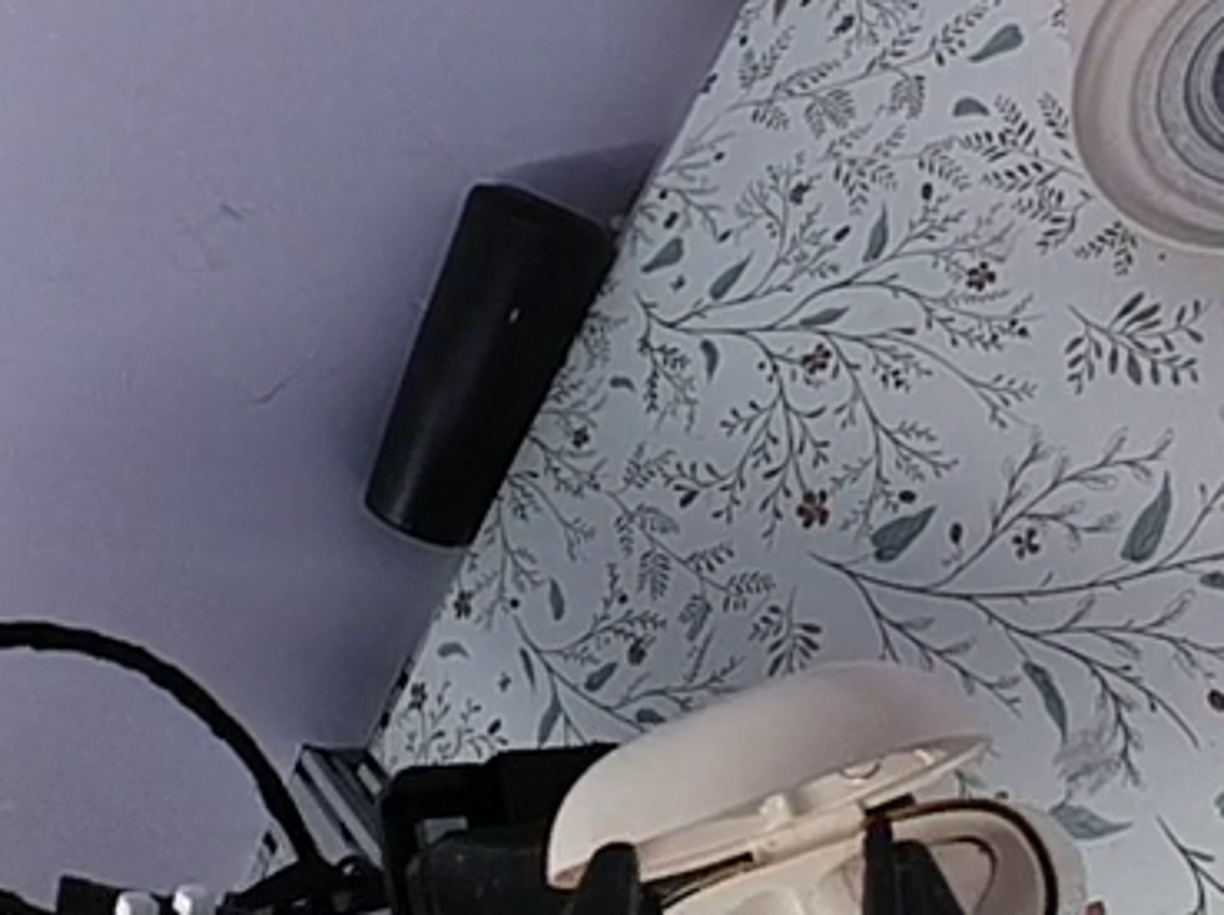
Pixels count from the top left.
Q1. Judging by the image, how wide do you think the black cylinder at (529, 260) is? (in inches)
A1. 3.3

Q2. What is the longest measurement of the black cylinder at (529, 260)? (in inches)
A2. 8.4

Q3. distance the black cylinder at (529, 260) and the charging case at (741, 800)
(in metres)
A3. 0.558

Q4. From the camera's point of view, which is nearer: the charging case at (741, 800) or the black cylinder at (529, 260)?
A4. charging case

